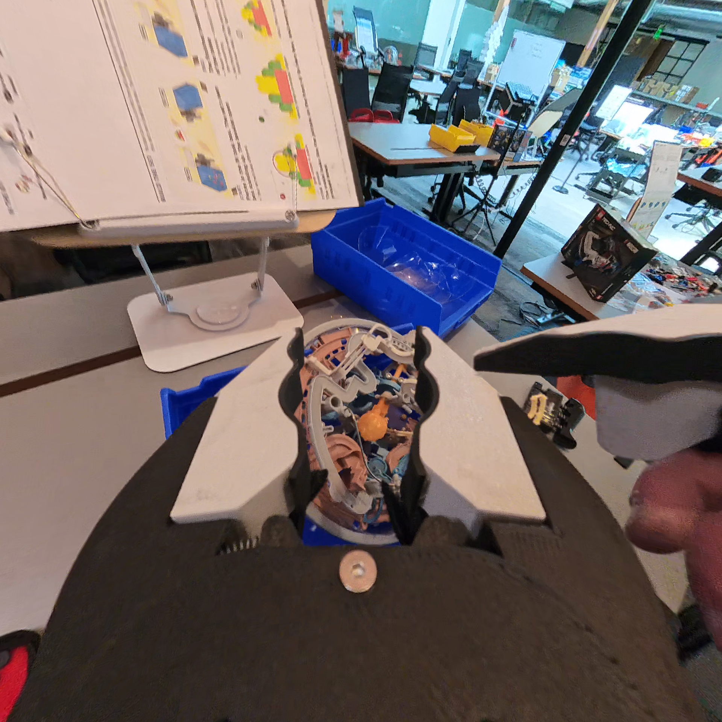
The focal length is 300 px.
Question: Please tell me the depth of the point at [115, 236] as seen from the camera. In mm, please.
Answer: 298 mm

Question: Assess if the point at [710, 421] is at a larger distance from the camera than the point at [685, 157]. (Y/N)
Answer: N

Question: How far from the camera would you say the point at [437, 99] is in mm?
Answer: 4509 mm

